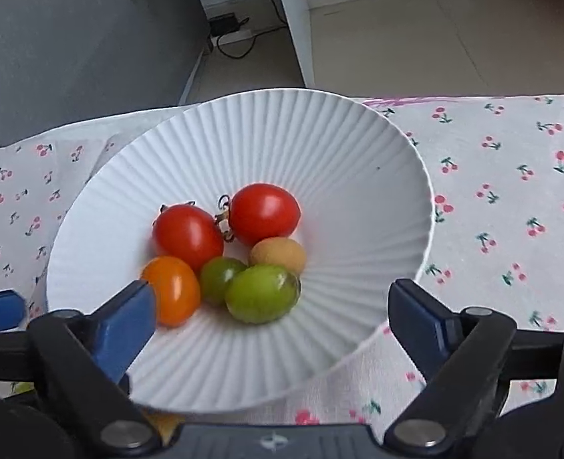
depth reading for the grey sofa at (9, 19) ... 18 in
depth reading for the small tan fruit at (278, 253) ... 10 in
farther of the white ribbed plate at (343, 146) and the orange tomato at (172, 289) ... The white ribbed plate
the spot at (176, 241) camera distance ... 10 in
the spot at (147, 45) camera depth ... 32 in
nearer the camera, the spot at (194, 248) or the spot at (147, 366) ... The spot at (147, 366)
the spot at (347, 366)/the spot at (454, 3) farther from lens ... The spot at (454, 3)
